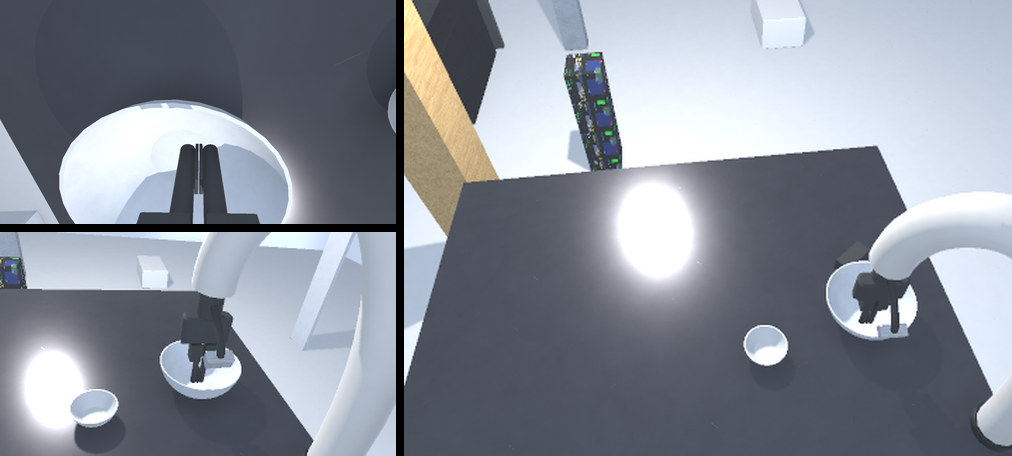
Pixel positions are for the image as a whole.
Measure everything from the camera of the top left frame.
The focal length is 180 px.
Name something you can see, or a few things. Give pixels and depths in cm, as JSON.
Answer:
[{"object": "bowl", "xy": [147, 160], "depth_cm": 21.0}]

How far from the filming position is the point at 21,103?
0.190 m

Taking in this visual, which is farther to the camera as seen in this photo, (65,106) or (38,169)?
(38,169)

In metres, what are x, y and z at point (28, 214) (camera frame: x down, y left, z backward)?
(0.899, 1.491, -1.573)

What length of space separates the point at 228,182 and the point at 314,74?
147 mm

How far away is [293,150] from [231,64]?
12.5 cm

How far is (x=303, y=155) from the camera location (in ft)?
0.684

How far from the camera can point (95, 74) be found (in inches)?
6.91

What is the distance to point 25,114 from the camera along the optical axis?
19.6 centimetres

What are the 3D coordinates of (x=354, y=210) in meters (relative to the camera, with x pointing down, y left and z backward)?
(0.134, -0.214, -0.243)

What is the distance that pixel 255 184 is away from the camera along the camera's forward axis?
0.185 metres

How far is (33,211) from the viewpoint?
1.547 m

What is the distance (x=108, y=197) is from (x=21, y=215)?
219.1 centimetres

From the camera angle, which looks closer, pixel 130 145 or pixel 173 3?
pixel 173 3

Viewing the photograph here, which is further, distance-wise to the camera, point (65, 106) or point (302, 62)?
point (65, 106)

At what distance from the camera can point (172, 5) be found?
0.150 m

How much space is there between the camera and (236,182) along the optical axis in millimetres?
204

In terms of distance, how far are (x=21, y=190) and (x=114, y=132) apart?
1987 mm
